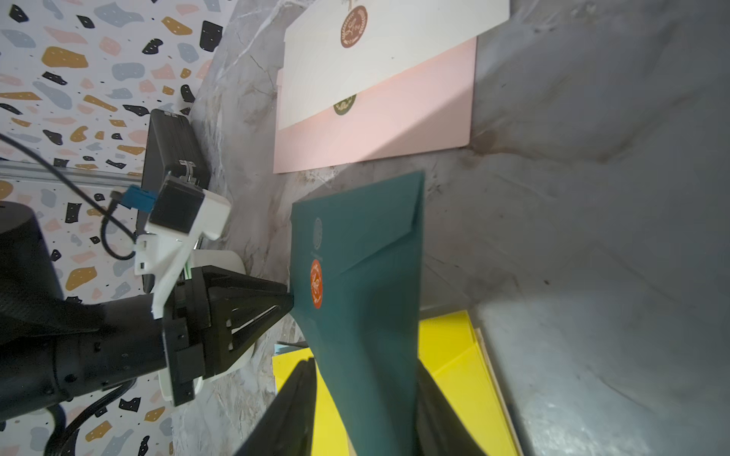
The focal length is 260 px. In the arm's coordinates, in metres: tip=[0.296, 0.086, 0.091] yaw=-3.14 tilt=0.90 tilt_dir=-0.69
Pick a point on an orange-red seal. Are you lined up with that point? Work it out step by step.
Orange-red seal: at (316, 284)
Going straight down, the gripper lands at: (448, 327)
Offset right in the picture ~ -0.072 m
Offset up in the picture ~ 0.019 m
Picture right, in the arm's axes = (cos(yaw), sin(yaw)) = (cos(-3.14), sin(-3.14)) = (-1.000, -0.002)
Picture up, in the arm's axes = (-sin(yaw), cos(yaw)) = (0.002, -1.000)
Move = offset right * picture right + offset up * picture up = -0.072 * (-1.000, -0.002) + 0.019 * (0.002, -1.000) = (0.072, -0.019) m
Target = tip + move = (0.296, 0.086) + (0.072, -0.019) = (0.368, 0.067) m
Distance to move = sqrt(0.072**2 + (-0.019)**2) = 0.074 m
Lined up (within 0.02 m)? 0.074 >= 0.02, so no
